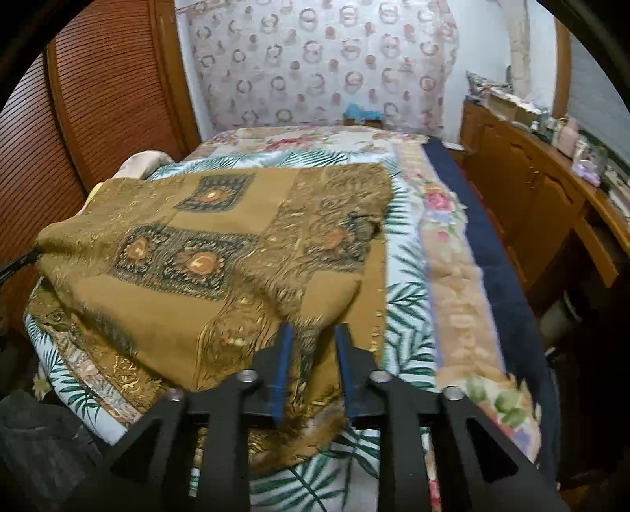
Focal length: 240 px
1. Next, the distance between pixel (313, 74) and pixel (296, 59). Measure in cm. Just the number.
20
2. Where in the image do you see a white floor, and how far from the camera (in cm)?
No white floor in view
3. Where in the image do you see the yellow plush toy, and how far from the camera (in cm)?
Not in frame
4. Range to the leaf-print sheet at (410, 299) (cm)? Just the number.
21
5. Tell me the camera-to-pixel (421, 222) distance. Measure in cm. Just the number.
69
